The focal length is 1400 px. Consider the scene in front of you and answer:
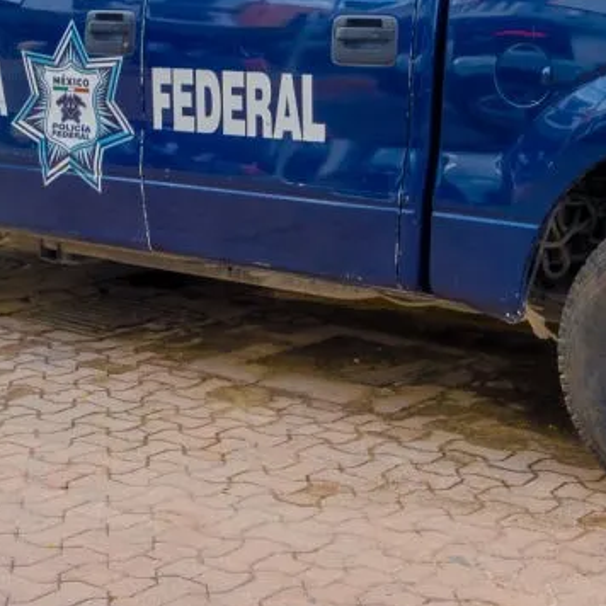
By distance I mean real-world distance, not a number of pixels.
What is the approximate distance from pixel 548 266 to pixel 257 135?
1.00 metres

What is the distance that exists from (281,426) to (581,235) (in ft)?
3.74

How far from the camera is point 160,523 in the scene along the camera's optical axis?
376 cm

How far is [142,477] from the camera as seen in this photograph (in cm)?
409

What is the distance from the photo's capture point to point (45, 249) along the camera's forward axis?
551 centimetres

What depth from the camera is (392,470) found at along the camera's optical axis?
417cm

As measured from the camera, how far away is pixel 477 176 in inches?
156

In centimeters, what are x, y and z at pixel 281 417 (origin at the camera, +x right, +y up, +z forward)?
(-7, -37, 465)

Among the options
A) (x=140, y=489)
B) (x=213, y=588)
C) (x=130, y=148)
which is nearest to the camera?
(x=213, y=588)

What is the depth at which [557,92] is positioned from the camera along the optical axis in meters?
3.76

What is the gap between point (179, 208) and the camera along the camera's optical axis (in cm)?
466

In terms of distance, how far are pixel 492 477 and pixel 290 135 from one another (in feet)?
3.95

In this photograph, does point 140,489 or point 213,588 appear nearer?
point 213,588

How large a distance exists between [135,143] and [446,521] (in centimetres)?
175

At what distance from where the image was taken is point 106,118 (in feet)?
15.7

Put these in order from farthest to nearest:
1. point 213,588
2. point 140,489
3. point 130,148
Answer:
point 130,148
point 140,489
point 213,588

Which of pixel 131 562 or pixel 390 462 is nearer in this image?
pixel 131 562

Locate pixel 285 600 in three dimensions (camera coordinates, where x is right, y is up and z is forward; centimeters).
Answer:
(-4, -69, 331)

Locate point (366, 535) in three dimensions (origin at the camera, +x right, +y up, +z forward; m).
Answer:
(0.17, -0.60, 3.69)

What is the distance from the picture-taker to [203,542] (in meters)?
3.64

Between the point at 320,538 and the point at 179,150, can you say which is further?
the point at 179,150

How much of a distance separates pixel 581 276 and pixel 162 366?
191 cm

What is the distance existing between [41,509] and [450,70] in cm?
165
